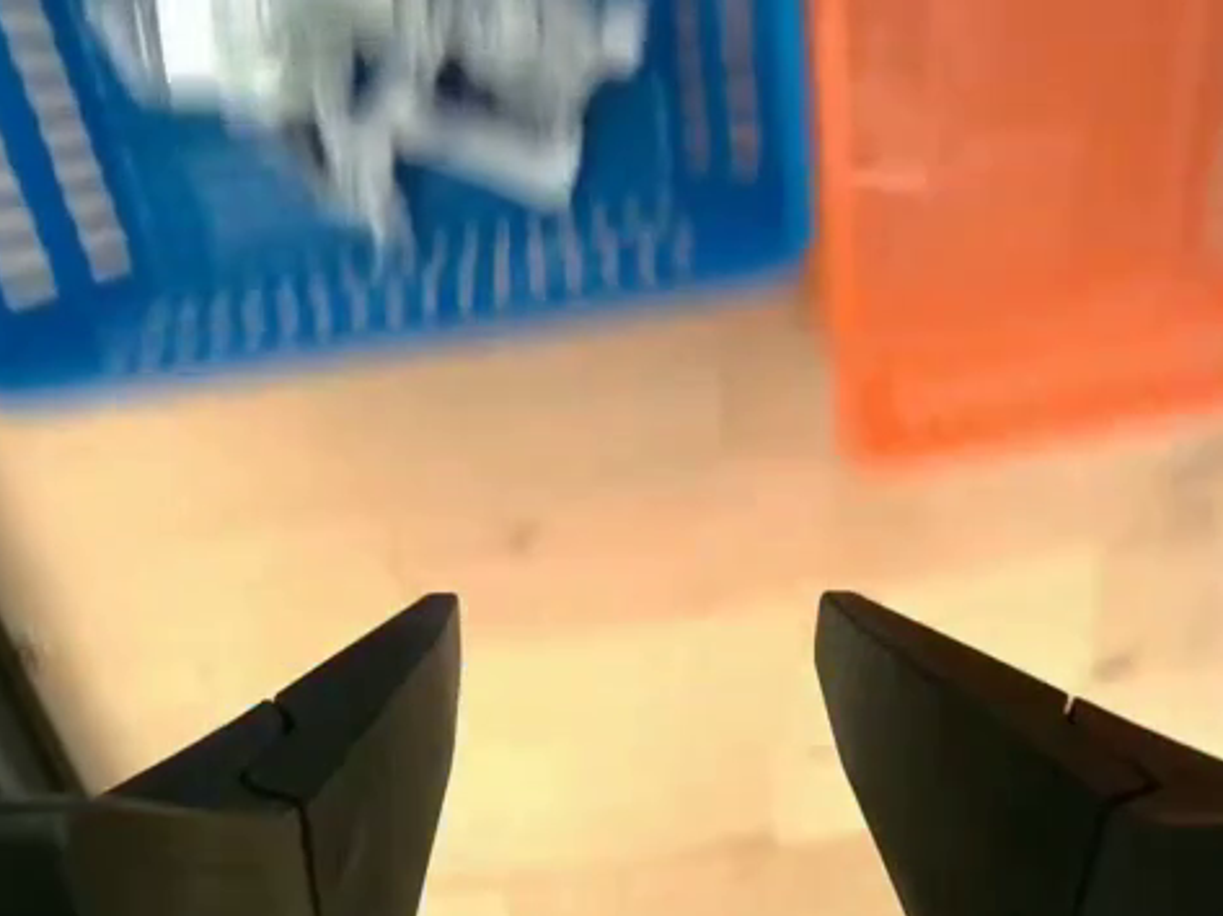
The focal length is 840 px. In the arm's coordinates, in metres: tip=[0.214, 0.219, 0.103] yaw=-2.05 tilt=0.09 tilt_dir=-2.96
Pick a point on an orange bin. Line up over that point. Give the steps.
Orange bin: at (1100, 159)
Where the gripper would land: (576, 374)
Error right in the image ≈ 0.118 m
Error up in the image ≈ 0.050 m
Image right, in the arm's axes = (cos(yaw), sin(yaw)) = (cos(-2.05), sin(-2.05)) = (-0.461, -0.887)
Image up, in the arm's axes = (-sin(yaw), cos(yaw)) = (0.887, -0.461)
Move = error right · image right + error up · image up = 0.118 · (-0.461, -0.887) + 0.050 · (0.887, -0.461) = (-0.010, -0.128) m
New position = tip + move = (0.214, 0.219) + (-0.010, -0.128) = (0.204, 0.091) m
Distance to move = √((-0.010)² + (-0.128)²) = 0.128 m
Lined up before moving (within 0.02 m)? 0.128 ≥ 0.02, so no
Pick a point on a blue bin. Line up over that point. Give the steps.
Blue bin: at (133, 260)
Where the gripper would land: (576, 374)
Error right in the image ≈ -0.100 m
Error up in the image ≈ 0.032 m
Image right, in the arm's axes = (cos(yaw), sin(yaw)) = (cos(-2.05), sin(-2.05)) = (-0.461, -0.887)
Image up, in the arm's axes = (-sin(yaw), cos(yaw)) = (0.887, -0.461)
Move = error right · image right + error up · image up = -0.100 · (-0.461, -0.887) + 0.032 · (0.887, -0.461) = (0.074, 0.074) m
New position = tip + move = (0.214, 0.219) + (0.074, 0.074) = (0.288, 0.293) m
Distance to move = √(0.074² + 0.074²) = 0.105 m
Lined up before moving (within 0.02 m)? 0.105 ≥ 0.02, so no
